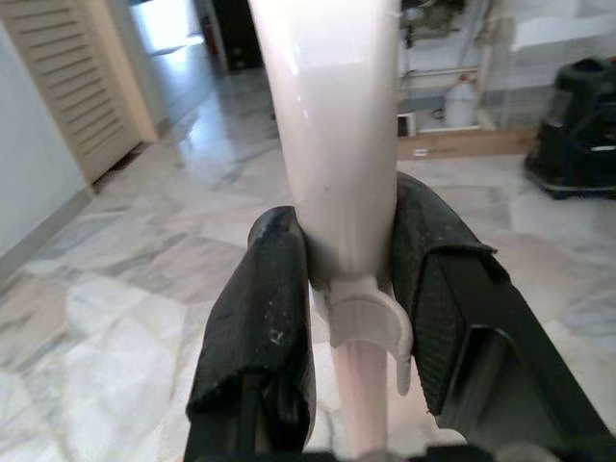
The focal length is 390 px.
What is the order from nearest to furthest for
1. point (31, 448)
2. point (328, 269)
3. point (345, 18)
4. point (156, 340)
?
point (345, 18) → point (328, 269) → point (31, 448) → point (156, 340)

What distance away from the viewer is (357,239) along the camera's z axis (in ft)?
0.252

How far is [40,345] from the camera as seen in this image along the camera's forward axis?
110.7 cm

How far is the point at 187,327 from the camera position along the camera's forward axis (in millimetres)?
1080

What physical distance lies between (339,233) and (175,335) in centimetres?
109.5

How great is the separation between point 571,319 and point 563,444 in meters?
1.047

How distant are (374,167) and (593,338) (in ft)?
3.477

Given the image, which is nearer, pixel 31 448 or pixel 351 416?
pixel 351 416

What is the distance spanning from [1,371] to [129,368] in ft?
1.230

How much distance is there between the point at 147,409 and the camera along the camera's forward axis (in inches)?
35.38

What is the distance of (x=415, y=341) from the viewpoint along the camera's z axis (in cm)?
7.6

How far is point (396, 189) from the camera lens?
7.8cm

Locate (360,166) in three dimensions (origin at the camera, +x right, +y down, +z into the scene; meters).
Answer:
(0.009, -0.011, 0.070)

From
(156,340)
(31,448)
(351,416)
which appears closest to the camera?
(351,416)

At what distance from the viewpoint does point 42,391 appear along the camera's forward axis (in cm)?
97.8

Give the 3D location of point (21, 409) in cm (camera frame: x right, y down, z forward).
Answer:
(-69.7, 44.5, 94.6)

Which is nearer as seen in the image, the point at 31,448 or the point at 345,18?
the point at 345,18

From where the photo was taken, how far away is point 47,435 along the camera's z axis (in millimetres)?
884

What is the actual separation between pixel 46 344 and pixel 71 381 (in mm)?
194

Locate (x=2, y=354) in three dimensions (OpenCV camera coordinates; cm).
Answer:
(-86.7, 36.3, 110.1)

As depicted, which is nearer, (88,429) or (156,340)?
(88,429)

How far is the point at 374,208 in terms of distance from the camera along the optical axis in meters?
0.074

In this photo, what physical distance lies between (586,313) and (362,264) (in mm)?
1096
